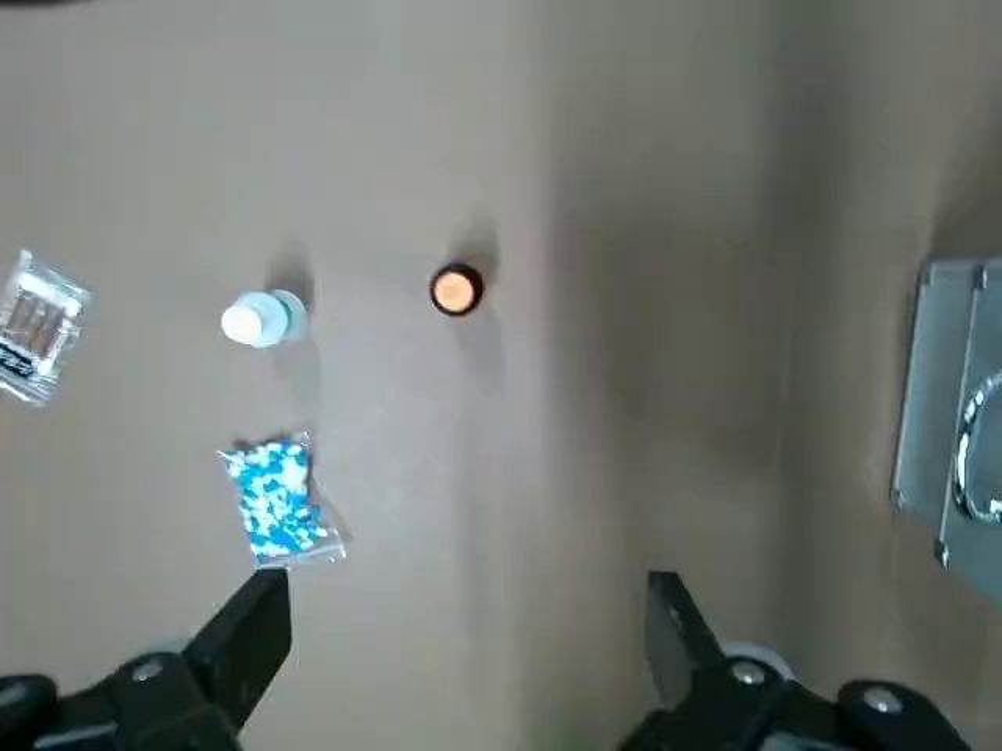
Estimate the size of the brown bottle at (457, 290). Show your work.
Actual size ≈ 4.2 cm
Opposite edges: (438, 270), (474, 307)
Size in pixels = sqrt((474 - 438)^2 + (307 - 270)^2) = 52 px
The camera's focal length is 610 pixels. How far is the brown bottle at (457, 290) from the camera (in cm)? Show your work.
Distance from the camera = focal length * actual size / size in pixels = 610 * 4.2 / 52 = 49.3 cm
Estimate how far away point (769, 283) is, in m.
0.577
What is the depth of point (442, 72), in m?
0.535
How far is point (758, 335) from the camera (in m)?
0.586
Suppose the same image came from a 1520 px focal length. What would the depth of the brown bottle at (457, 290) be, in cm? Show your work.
Distance from the camera = focal length * actual size / size in pixels = 1520 * 4.2 / 52 = 122.8 cm
